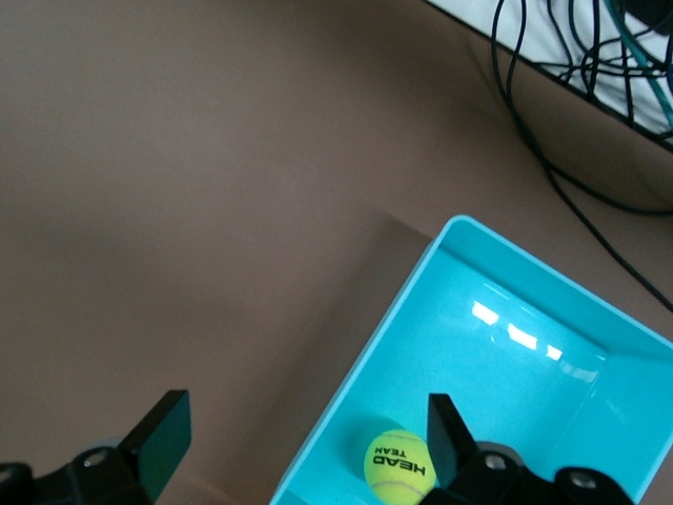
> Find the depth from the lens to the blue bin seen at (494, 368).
around 420 mm
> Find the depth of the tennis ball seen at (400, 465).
around 356 mm
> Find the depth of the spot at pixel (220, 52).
around 445 mm
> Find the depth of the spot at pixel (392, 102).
around 441 mm
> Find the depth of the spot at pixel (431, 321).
around 424 mm
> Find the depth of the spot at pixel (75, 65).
around 445 mm
